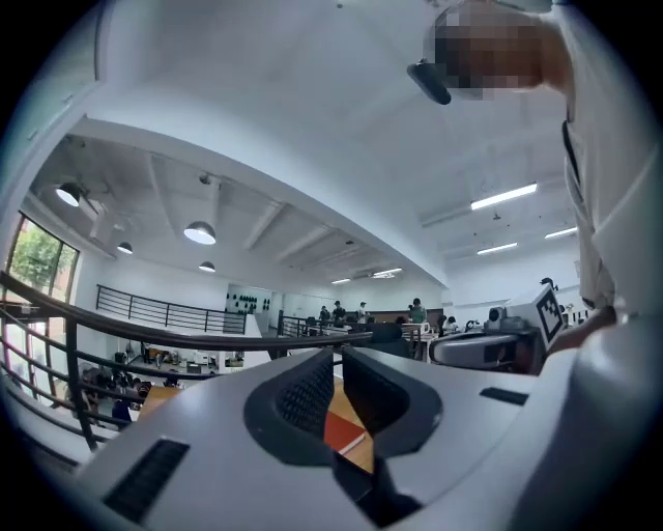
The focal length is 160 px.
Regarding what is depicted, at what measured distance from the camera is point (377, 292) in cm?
662.7

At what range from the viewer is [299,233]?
491.7cm

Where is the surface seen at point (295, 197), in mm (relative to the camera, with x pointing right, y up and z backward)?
(-341, 635, -1320)

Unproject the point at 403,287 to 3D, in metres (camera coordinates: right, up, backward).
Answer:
(2.848, -0.812, -6.039)

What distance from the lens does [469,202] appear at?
2890 mm

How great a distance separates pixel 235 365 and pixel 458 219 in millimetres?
9922

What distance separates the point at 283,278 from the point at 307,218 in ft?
12.426

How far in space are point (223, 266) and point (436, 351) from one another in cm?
697.7

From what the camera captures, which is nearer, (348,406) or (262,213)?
(348,406)

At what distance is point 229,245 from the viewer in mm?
5685

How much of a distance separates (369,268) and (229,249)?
582.5cm

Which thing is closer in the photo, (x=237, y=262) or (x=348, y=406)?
(x=348, y=406)

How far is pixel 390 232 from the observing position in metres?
2.252

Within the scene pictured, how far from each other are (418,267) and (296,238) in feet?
12.546

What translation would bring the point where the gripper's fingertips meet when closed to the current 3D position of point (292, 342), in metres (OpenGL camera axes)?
(-0.294, -0.470, -0.904)

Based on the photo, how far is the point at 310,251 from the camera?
5871mm

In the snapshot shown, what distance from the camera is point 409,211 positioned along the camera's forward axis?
3309 millimetres

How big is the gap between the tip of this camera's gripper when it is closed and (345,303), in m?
7.410

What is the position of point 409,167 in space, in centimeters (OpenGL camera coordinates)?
(140.6, 185.8, -243.5)

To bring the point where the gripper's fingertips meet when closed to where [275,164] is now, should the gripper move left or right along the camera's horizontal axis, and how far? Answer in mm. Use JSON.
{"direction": "left", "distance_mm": 504}

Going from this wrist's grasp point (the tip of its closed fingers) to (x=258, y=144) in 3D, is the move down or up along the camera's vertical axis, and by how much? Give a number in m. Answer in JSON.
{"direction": "up", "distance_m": 1.121}

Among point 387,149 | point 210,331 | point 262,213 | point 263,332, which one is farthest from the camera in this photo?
point 263,332

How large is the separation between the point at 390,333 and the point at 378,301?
5.518 metres

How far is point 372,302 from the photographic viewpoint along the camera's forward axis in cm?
663.4

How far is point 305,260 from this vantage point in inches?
262.61

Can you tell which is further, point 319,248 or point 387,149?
point 319,248

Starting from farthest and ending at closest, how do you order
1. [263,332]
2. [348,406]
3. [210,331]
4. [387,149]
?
[263,332]
[210,331]
[387,149]
[348,406]
